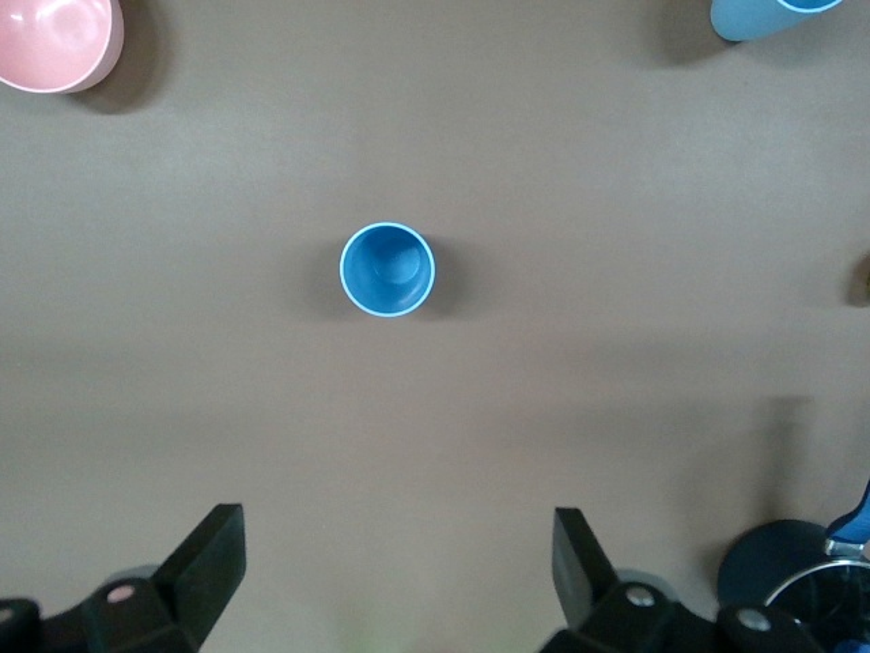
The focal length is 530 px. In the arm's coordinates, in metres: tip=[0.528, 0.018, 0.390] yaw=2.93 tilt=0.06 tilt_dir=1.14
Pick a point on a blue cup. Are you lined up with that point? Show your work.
Blue cup: pixel (388, 261)
Where the gripper would land: (428, 321)
Error right in the picture ≈ -0.041 m
Error up in the picture ≈ 0.062 m
Picture right, in the arm's axes = (cos(yaw), sin(yaw)) = (cos(2.93), sin(2.93)) = (-0.978, 0.210)
Picture up, in the arm's axes = (-sin(yaw), cos(yaw)) = (-0.210, -0.978)
Move = error right × picture right + error up × picture up = -0.041 × (-0.978, 0.210) + 0.062 × (-0.210, -0.978) = (0.027, -0.069) m
Goal = tip + move = (0.528, 0.018) + (0.027, -0.069) = (0.555, -0.051) m
Distance to move = √(0.027² + (-0.069)²) = 0.074 m
Lined up (within 0.02 m)? 0.074 ≥ 0.02, so no
